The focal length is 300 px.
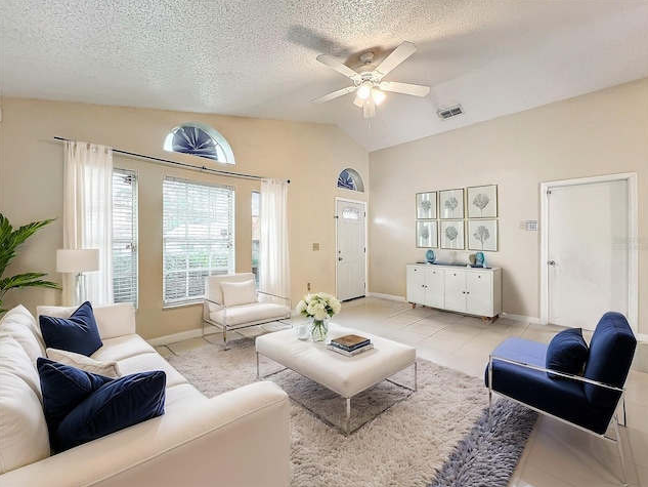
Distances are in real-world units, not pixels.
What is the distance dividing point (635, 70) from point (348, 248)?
4670mm

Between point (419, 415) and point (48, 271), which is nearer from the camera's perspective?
point (419, 415)

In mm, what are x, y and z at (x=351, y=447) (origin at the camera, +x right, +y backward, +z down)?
(173, -1874, 1281)

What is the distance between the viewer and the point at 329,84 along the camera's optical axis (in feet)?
12.1

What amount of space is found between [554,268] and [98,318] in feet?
18.4

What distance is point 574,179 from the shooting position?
162 inches

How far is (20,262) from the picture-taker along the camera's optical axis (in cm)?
287

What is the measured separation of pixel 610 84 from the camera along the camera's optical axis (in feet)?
12.5

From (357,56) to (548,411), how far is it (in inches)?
133

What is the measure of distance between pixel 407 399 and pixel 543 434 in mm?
897

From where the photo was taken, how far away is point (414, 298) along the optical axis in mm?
5422

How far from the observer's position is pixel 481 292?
4549mm

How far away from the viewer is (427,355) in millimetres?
3333

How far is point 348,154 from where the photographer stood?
6.09 m

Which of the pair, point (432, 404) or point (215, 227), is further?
point (215, 227)

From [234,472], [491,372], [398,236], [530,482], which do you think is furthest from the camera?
[398,236]

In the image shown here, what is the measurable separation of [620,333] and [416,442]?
133 cm

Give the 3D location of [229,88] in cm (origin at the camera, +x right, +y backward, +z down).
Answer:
(-105, -331, -172)

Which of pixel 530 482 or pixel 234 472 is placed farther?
pixel 530 482

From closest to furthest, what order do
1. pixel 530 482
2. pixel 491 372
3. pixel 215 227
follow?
pixel 530 482 → pixel 491 372 → pixel 215 227

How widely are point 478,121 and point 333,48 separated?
127 inches

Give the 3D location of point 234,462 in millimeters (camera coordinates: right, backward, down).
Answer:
(-352, -1176, 864)

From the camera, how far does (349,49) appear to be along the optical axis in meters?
2.93
